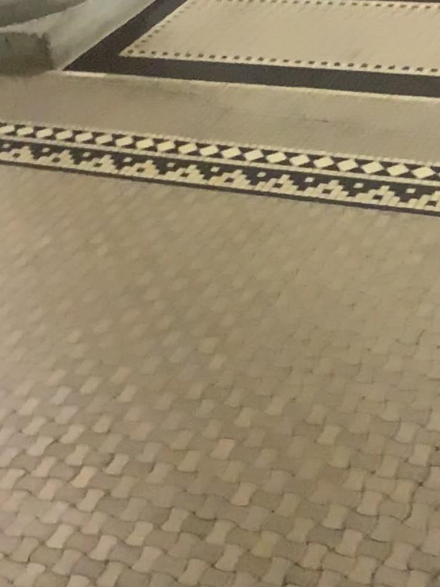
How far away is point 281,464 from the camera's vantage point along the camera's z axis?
186 cm

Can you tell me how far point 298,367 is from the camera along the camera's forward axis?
205 centimetres

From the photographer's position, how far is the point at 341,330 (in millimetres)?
2111

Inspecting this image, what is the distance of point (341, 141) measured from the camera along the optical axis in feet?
8.89

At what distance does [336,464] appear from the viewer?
1.84 m

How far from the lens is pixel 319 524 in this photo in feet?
5.74

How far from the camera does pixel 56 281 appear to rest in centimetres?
241

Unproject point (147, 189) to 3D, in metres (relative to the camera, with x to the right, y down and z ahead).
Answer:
(-0.17, -0.24, 2.68)

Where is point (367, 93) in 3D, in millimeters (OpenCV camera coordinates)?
(378, -512, 2895)

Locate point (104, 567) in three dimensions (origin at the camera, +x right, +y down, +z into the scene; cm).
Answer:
(-17, 40, 176)

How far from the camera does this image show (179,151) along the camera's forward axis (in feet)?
9.17

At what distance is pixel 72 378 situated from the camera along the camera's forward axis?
2.14 meters
